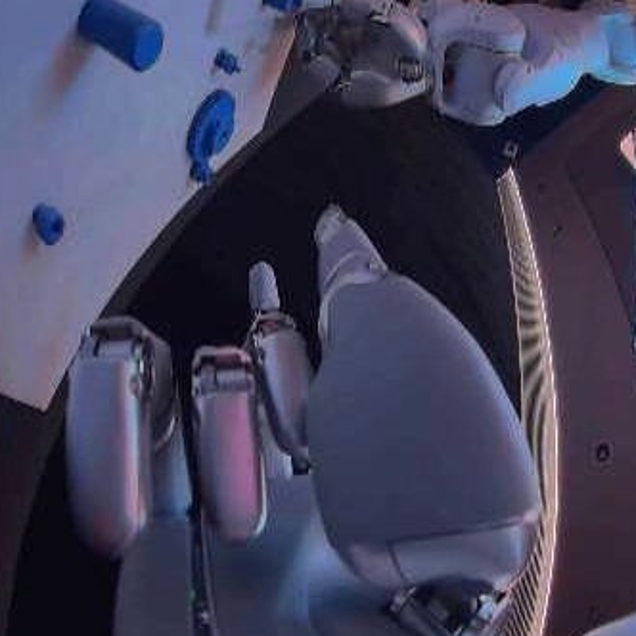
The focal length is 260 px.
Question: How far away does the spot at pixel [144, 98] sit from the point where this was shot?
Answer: It's roughly 12.1 cm from the lens.

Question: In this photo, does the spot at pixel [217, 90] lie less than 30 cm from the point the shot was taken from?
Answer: Yes

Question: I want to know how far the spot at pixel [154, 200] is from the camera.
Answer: 20.1 cm from the camera.

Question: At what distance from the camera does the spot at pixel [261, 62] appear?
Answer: Approximately 22.4 cm.

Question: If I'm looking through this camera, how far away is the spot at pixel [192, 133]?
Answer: About 19.2 cm from the camera.

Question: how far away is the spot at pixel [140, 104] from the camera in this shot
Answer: Close to 12.1 cm.

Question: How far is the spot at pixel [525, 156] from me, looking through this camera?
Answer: Estimated at 201.4 cm.

